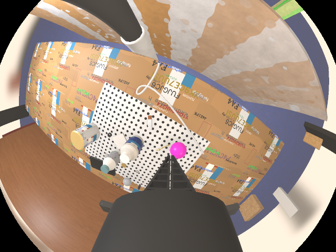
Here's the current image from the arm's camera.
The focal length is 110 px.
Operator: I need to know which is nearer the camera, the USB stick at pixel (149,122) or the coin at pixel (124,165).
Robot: USB stick
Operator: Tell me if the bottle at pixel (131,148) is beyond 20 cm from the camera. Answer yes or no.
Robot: yes
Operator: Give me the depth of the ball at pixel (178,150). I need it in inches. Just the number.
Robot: 13.4
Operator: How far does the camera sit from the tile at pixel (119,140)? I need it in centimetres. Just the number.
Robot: 39.3
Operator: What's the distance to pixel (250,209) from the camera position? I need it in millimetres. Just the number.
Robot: 1152
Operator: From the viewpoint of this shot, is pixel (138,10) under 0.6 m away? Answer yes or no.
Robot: yes
